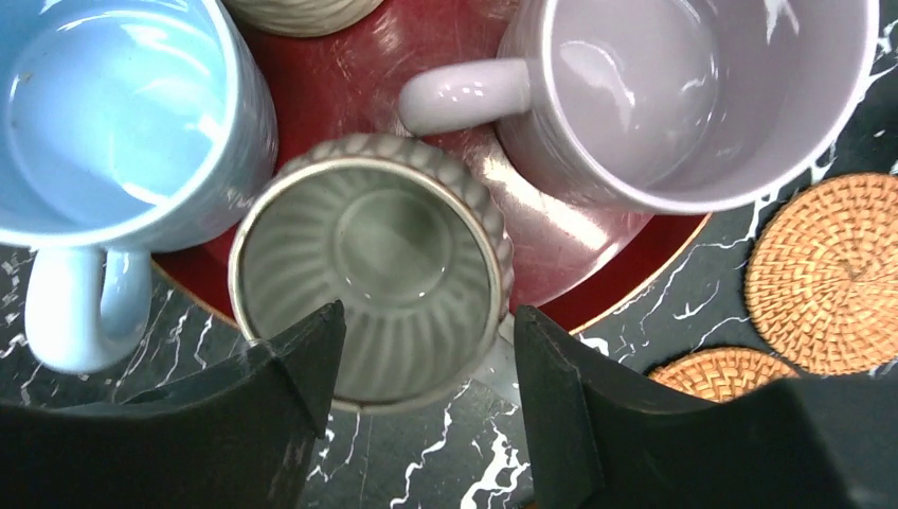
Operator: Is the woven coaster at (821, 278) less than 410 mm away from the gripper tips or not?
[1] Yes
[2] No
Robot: [1]
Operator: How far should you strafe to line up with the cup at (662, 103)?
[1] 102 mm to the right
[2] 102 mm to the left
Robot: [1]
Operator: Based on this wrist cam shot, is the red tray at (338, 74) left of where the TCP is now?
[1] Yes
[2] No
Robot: [1]
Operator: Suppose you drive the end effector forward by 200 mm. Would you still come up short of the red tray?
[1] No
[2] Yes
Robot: [1]
